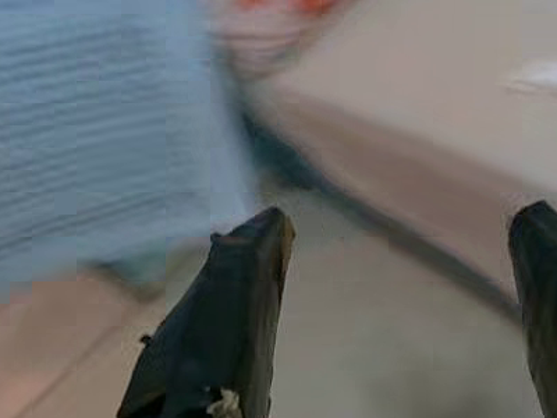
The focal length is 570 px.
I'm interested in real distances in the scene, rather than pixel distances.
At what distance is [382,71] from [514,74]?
0.747ft

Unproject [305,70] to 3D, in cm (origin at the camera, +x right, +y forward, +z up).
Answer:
(4.8, 97.3, 24.3)

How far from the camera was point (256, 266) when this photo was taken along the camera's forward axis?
8.2cm

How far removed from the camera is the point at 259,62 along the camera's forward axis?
0.949 metres

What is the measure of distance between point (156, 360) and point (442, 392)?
896mm

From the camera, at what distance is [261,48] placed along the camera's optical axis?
0.943 metres

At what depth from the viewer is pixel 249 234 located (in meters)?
0.090

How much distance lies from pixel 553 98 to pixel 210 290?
0.561 metres

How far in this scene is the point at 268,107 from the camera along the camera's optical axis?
0.995 m

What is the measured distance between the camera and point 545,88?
55.9 cm

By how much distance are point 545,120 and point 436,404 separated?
523 millimetres

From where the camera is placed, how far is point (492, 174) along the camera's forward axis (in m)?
0.537

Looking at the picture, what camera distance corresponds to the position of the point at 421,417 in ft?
2.902

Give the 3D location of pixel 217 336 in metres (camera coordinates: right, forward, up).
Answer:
(-0.007, 0.072, -0.015)

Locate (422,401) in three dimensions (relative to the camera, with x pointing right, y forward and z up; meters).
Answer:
(0.229, 0.895, -0.304)

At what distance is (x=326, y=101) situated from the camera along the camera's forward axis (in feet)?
2.738
